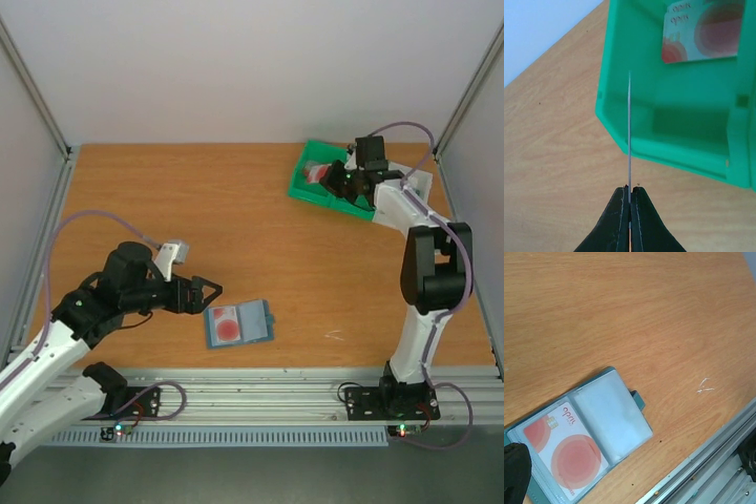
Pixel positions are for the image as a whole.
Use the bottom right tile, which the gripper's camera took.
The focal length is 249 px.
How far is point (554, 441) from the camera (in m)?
0.249
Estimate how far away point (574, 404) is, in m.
0.274
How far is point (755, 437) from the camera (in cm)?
45.8
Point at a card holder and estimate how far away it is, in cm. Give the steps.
Location: (579, 442)
Edges: (554, 401), (603, 476)
Size in the image = √((603 - 554)² + (476 - 401)²) = 90 px
Physical size ≈ 9.7 cm
Distance from the camera = focal length · physical size / size in the image = 249 · 9.7 / 90 = 26.8 cm
